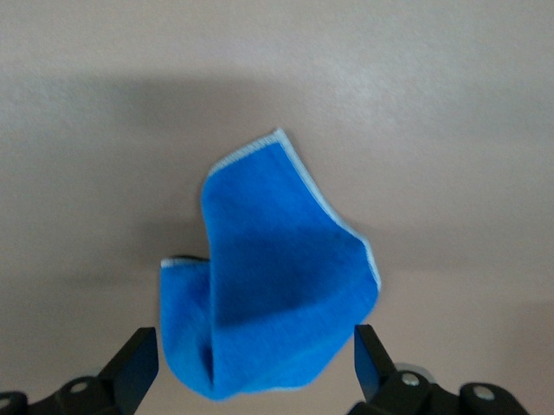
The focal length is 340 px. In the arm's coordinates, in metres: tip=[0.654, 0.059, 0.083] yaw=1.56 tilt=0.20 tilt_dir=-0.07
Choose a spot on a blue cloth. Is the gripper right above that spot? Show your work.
Blue cloth: pixel (256, 317)
Going straight down, the gripper lands at: (261, 277)
Offset right in the image ~ -0.003 m
Offset up in the image ~ -0.019 m
Image right, in the arm's axes = (cos(yaw), sin(yaw)) = (cos(1.56), sin(1.56)) = (0.011, 1.000)
Image up, in the arm's axes = (-sin(yaw), cos(yaw)) = (-1.000, 0.011)
Move = offset right * image right + offset up * image up = -0.003 * (0.011, 1.000) + (-0.019) * (-1.000, 0.011) = (0.019, -0.003) m
Goal = tip + move = (0.654, 0.059) + (0.019, -0.003) = (0.673, 0.056) m
Length of the move = sqrt(0.019**2 + (-0.003)**2) = 0.019 m
Lined up (within 0.02 m)? 0.019 < 0.02, so yes
